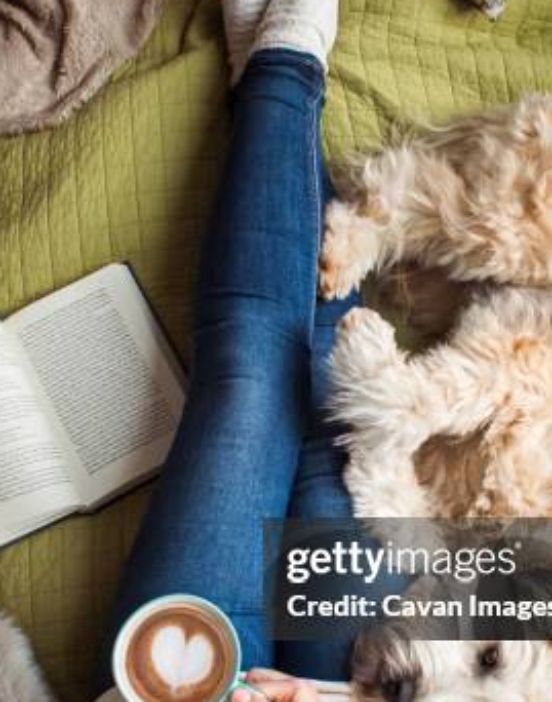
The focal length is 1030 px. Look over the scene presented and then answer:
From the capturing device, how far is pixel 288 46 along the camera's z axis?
4.47 ft

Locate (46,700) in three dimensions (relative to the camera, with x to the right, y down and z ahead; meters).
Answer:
(-0.25, 0.37, 1.10)

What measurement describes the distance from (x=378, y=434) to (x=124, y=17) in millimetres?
723

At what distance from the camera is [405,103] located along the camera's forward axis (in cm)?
144

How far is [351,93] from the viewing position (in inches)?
57.0

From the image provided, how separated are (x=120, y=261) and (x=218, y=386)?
26 cm

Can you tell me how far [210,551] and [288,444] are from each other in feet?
0.57

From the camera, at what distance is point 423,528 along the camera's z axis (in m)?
1.23

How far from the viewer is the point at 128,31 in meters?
1.49

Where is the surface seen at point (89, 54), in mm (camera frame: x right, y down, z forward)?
(-261, -415, 1455)

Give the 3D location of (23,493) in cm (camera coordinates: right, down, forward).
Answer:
(-29, 17, 121)

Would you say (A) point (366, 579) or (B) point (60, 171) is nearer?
(A) point (366, 579)

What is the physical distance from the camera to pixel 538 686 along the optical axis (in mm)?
1092

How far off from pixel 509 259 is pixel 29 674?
2.50ft

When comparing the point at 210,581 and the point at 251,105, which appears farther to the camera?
the point at 251,105

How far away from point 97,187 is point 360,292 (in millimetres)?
378

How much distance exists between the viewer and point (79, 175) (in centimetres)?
139

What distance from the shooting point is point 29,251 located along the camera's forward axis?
135cm

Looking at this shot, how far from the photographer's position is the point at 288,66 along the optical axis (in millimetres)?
1349

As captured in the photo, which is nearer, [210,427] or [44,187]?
[210,427]

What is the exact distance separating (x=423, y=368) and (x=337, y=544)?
237 millimetres
